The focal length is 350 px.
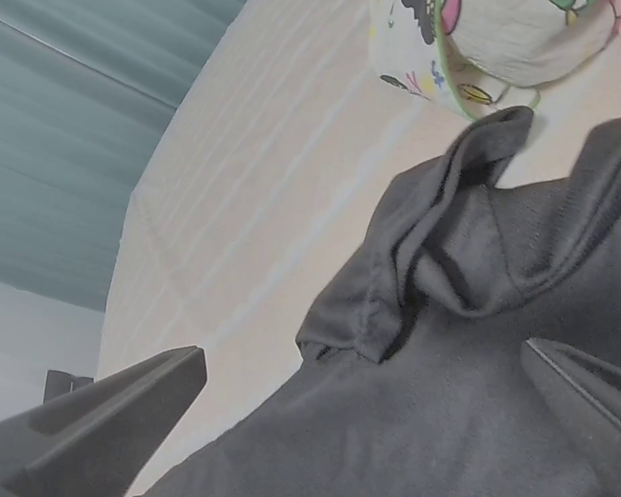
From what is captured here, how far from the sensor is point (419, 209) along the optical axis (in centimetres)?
13.8

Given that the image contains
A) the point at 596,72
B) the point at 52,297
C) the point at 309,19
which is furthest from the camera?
the point at 52,297

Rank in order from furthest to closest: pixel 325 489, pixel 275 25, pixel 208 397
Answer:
pixel 275 25 > pixel 208 397 > pixel 325 489

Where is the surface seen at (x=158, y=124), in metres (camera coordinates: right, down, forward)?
(-0.692, -0.524, 1.435)

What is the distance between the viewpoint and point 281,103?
35.4 centimetres

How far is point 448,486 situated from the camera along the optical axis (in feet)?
0.383

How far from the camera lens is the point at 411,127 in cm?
18.7

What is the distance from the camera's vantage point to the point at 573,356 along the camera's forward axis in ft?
0.240

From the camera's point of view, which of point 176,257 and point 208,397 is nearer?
point 208,397

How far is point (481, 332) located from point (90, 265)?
2.377 meters

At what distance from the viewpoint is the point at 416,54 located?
128 mm

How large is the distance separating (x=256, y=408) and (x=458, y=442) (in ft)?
0.468

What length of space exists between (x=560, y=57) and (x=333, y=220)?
157mm

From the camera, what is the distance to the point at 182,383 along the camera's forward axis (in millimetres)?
89

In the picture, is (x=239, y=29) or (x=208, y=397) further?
(x=239, y=29)

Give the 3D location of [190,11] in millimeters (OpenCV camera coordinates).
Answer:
(-485, -867, 1104)

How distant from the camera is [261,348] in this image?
0.253 meters

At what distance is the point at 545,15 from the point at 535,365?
4.49 inches

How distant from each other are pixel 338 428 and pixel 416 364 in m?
0.056

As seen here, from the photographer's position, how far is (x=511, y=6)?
8.7 cm

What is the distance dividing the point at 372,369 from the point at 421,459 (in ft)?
0.148

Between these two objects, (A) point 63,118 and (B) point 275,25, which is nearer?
(B) point 275,25

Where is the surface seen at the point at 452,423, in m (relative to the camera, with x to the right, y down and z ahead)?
(0.052, 0.069, 0.123)
